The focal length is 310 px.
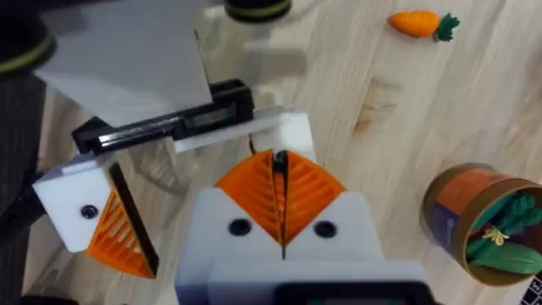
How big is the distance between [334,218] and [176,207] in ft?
0.95

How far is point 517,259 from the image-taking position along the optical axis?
0.39 meters

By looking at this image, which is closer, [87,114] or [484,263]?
[87,114]

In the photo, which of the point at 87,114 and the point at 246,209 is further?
the point at 87,114

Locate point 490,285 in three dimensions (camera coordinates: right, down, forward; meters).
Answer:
(0.270, 0.172, 0.387)

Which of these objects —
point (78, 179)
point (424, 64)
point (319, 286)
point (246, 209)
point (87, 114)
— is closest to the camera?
point (319, 286)

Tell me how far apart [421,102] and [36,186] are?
41.4cm

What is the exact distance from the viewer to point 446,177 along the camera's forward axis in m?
0.43

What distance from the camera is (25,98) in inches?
42.58

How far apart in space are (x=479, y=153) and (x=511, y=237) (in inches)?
4.66

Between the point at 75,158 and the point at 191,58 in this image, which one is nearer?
the point at 191,58

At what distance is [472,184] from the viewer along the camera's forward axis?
39.0cm

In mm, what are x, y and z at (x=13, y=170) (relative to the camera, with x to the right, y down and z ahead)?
(-963, 83, 1143)

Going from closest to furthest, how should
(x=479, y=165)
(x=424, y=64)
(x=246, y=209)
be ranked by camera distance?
(x=246, y=209), (x=424, y=64), (x=479, y=165)

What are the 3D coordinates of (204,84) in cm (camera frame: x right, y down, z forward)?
(-3.5, -3.2, 15.5)

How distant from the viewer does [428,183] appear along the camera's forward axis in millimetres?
447

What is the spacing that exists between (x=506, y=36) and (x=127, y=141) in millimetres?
472

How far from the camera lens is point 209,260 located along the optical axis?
0.13 m

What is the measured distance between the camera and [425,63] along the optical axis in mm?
398

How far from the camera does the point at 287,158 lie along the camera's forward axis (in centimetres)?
19.5

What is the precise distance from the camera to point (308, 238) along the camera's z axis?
143 mm

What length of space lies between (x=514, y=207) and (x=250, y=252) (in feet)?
1.22

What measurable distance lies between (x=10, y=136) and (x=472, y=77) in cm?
139.7
